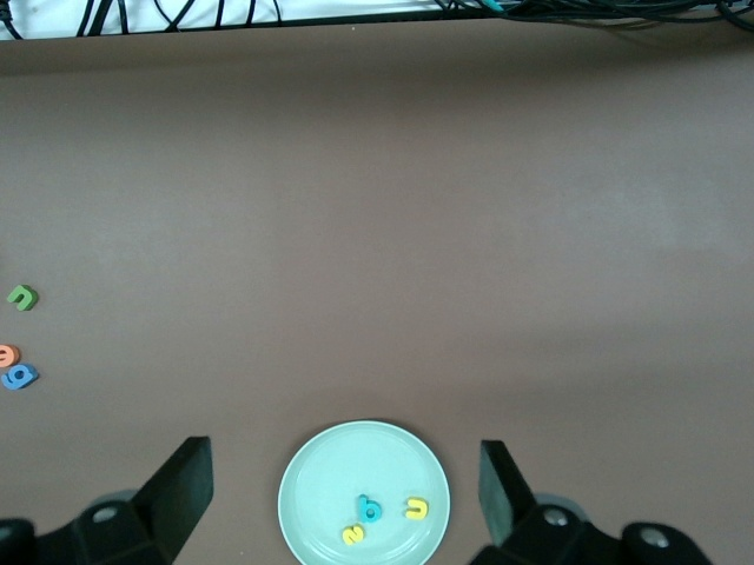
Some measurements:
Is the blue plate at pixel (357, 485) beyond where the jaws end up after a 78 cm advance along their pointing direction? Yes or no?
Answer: No
